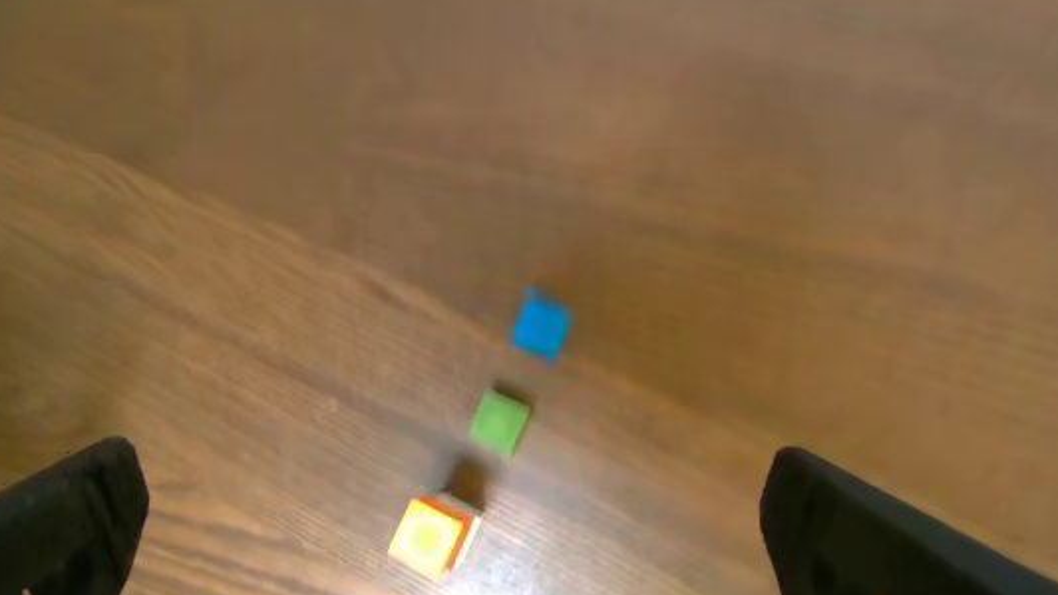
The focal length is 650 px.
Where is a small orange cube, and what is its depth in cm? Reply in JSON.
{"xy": [440, 522], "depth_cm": 29.1}
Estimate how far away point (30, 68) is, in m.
0.506
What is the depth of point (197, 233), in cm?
44.4
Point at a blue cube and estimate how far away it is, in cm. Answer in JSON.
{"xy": [541, 327], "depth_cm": 36.1}
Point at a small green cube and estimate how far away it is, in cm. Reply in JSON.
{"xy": [502, 416], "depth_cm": 35.1}
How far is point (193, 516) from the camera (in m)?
0.388
